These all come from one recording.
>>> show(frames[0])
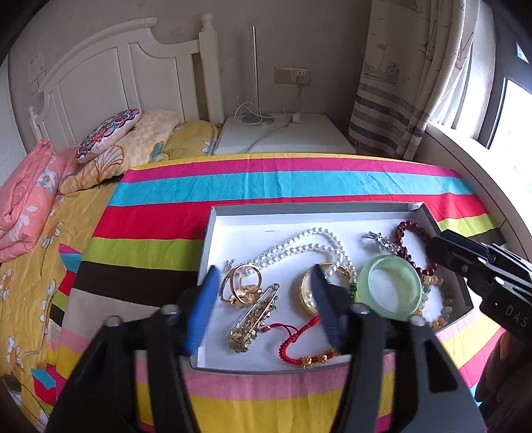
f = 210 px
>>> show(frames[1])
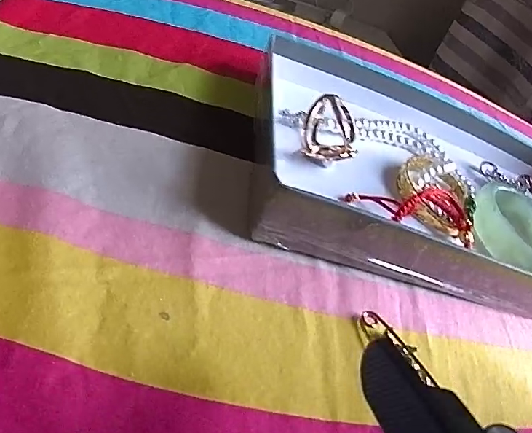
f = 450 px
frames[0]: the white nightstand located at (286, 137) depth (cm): 74
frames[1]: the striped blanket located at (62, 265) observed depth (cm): 15
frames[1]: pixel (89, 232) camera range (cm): 17
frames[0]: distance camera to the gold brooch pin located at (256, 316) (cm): 17
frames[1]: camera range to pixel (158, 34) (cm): 31
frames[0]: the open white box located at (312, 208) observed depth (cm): 24
